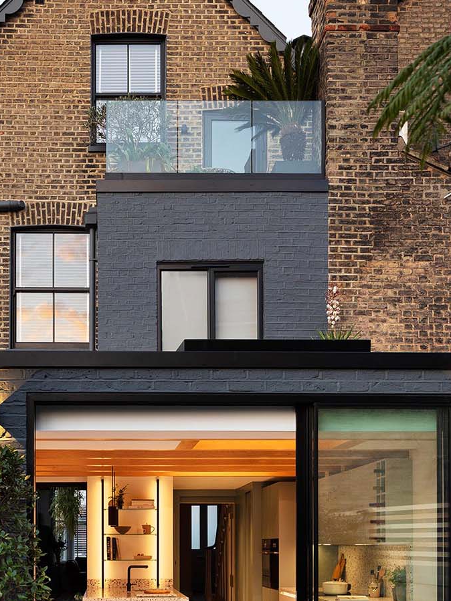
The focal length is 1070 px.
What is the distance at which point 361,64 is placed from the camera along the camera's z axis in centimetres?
1203

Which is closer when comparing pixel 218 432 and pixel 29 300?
pixel 218 432

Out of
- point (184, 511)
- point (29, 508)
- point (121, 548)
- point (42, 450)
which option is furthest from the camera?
point (184, 511)

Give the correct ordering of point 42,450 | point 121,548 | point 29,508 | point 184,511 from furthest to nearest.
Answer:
point 184,511 → point 121,548 → point 42,450 → point 29,508

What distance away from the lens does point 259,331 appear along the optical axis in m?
11.2

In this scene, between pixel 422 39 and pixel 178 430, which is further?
pixel 422 39

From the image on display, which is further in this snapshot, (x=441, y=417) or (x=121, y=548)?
(x=121, y=548)

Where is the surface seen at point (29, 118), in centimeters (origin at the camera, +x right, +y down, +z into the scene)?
(-228, -211, 1234)

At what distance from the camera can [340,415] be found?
8.15 metres

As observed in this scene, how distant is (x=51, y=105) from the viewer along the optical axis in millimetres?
12406

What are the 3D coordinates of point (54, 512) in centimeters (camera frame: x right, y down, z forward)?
(-244, 304, 1505)

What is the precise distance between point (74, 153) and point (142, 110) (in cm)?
120

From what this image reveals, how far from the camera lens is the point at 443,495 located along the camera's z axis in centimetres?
817

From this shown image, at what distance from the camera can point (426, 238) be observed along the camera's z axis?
1197 cm

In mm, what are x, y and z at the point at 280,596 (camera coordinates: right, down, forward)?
(661, 3555, 12783)

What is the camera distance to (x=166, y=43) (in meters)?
12.7

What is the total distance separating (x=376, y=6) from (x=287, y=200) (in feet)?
8.34

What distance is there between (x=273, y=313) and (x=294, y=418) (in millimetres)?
3107

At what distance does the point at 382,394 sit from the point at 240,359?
1.10 metres

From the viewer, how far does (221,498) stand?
16960 millimetres

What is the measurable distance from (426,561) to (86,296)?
546 centimetres

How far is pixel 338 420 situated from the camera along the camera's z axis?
8.14m

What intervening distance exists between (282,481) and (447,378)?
5.20 metres
